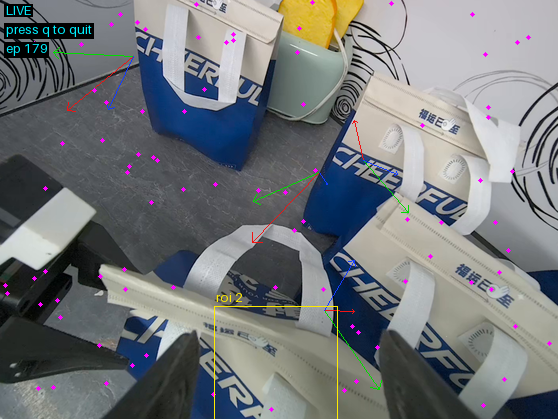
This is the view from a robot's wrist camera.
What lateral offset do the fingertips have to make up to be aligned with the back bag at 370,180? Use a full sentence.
Taken left-right from the claw, the back bag at 370,180 is located 0.110 metres to the right.
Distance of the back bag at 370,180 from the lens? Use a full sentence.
The depth of the back bag at 370,180 is 0.370 metres.
